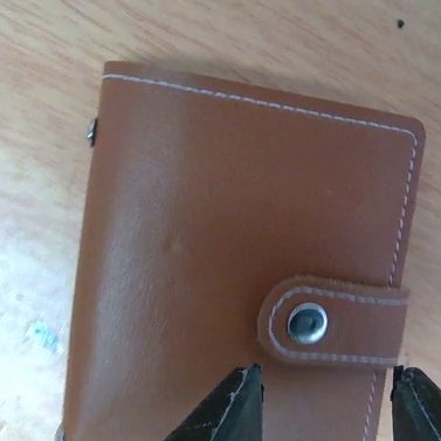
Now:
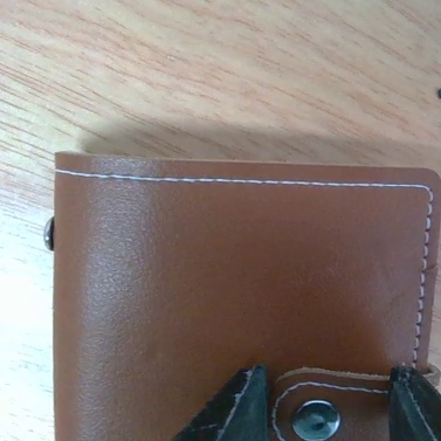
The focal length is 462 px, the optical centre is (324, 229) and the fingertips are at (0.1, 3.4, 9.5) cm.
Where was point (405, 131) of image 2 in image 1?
[369, 53]
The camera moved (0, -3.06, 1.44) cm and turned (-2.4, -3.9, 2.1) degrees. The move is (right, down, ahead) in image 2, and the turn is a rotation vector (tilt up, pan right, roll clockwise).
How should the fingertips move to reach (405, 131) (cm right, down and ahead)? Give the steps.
In image 1: (369, 53)
Lens distortion: small
With the camera's turn undone = (369, 53) rotated by (2.4, 3.9, -2.1) degrees = (395, 27)
Shift in y = 27 - 131 = -104 px
Pixels from centre = 27 - 229 = -202 px
Depth = (focal length · move down - pixels from centre · move ahead) / shift = (462 · (-3.06) - (-202) · 1.44) / (-104) = (-1413.72 - (-290.88)) / (-104) = -1122.84 / (-104) = 10.8 cm
Right of the camera = (x - centre x) · depth / focal length = (405 - 324) · 10.8 / 462 = 1.9 cm
Down from the camera = (y - centre y) · depth / focal length = (131 - 229) · 10.8 / 462 = -2.3 cm
Offset = (right, down, depth) - fingertips = (1.9, -2.3, 10.8) - (0.1, 3.4, 9.5) = (1.8, -5.7, 1.3) cm
Between the fingers? no
